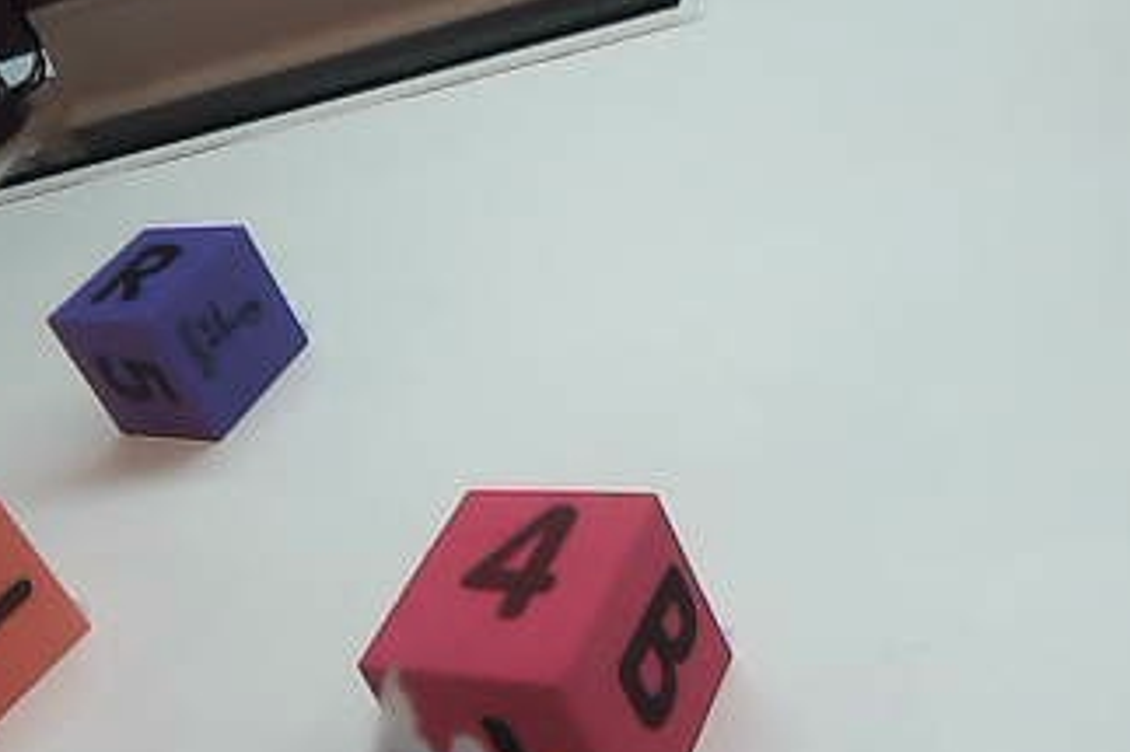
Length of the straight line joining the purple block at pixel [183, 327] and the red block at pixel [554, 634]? Best guess: 9.3 inches.
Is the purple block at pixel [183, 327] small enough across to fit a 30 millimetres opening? nope
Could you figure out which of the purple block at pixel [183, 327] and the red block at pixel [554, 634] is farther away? The purple block is deeper.
